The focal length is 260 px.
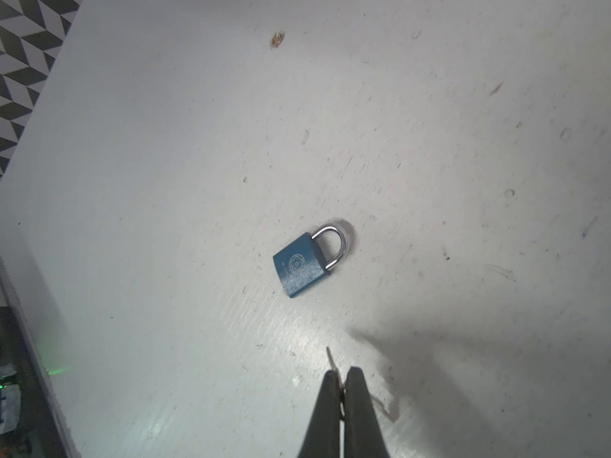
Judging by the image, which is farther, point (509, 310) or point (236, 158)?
point (236, 158)

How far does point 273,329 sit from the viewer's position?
14.2cm

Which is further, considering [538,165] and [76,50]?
[76,50]

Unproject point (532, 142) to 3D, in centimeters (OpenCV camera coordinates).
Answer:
(9.5, -3.4, 9.7)

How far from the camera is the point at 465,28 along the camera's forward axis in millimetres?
120

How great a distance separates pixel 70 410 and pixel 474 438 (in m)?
0.290

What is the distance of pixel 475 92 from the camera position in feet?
0.366

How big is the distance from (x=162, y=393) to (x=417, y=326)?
0.560 feet

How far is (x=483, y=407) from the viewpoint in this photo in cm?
8.8

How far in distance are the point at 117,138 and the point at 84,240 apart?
0.299 ft

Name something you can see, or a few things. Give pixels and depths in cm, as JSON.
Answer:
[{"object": "key", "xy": [330, 357], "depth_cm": 12.2}]

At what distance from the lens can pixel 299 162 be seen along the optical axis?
6.03 inches

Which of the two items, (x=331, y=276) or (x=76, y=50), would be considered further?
(x=76, y=50)

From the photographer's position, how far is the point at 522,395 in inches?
3.25

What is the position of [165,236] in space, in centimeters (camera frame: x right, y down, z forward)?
(-10.1, 0.6, 20.3)

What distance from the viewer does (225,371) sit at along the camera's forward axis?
0.153 m

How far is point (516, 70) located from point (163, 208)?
0.230 metres

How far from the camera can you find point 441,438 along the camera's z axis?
94 millimetres
